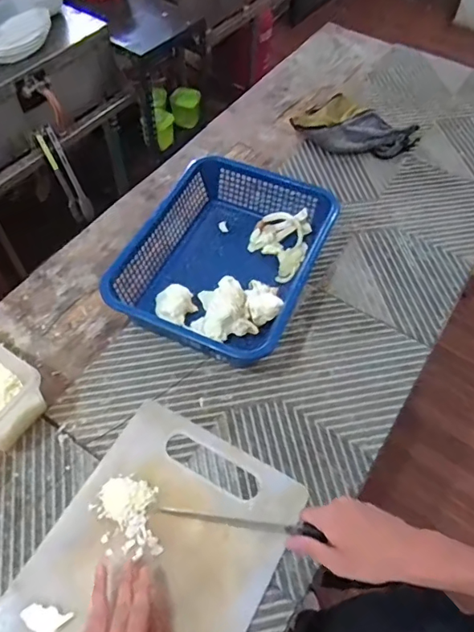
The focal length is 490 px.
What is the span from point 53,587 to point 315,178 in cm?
77.0

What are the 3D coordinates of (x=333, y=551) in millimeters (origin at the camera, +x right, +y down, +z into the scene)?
(98, 240, 497)

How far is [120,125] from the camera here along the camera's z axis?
1.54 meters

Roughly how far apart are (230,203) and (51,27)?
83.6 centimetres

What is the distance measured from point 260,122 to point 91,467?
2.458 ft

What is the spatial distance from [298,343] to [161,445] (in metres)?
0.25

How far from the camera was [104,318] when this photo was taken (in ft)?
2.46

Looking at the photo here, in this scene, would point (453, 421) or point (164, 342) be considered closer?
point (164, 342)

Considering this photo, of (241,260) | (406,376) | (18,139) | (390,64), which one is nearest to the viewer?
(406,376)

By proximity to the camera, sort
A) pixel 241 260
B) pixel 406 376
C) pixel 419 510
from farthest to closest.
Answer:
pixel 419 510, pixel 241 260, pixel 406 376

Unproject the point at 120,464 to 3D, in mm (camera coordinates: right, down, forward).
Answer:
(-147, 187, 616)

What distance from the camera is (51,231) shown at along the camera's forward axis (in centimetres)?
150.3

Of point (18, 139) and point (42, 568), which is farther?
point (18, 139)

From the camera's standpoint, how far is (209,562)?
0.56 metres

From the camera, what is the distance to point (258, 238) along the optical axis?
0.81 metres

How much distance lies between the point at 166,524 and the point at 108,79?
4.535ft

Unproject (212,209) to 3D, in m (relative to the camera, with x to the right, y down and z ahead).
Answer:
(-0.043, -0.186, 0.851)

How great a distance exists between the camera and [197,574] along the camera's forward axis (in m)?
0.56

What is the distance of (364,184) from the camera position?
0.91 m

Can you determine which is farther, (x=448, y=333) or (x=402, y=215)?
(x=448, y=333)

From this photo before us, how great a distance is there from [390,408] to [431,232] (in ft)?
1.14

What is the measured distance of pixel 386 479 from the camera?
1.66 m

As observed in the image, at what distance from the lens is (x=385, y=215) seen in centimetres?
86.4
